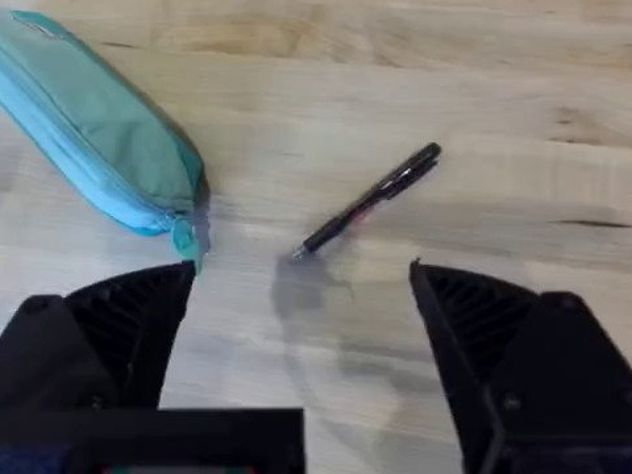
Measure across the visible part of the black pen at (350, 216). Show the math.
Physical size ≈ 14.0 cm
Edges: (296, 258), (440, 148)
Apparent size = sqrt((440 - 296)^2 + (258 - 148)^2) = 181 px
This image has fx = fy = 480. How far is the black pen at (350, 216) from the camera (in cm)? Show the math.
Distance = focal length * physical size / apparent size = 480 * 14.0 / 181 = 37.1 cm
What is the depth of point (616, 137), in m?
0.357
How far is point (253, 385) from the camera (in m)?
0.389
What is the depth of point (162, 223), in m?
0.360
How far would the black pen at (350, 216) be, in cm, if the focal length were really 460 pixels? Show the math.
Distance = focal length * physical size / apparent size = 460 * 14.0 / 181 = 35.6 cm
